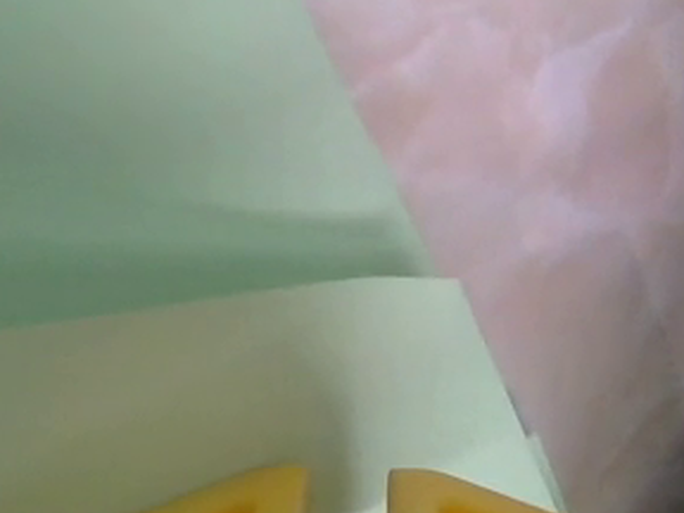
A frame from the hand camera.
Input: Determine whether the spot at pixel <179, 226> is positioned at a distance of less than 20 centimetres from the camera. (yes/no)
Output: Yes
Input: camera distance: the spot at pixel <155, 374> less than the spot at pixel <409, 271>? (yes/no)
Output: Yes
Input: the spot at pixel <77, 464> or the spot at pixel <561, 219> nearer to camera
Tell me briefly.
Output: Should be the spot at pixel <77, 464>.
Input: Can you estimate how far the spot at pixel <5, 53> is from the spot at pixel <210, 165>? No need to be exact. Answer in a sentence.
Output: They're about 2 centimetres apart.
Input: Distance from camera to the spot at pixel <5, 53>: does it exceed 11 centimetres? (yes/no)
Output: No
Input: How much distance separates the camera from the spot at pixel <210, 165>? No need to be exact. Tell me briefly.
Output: Approximately 9 centimetres.
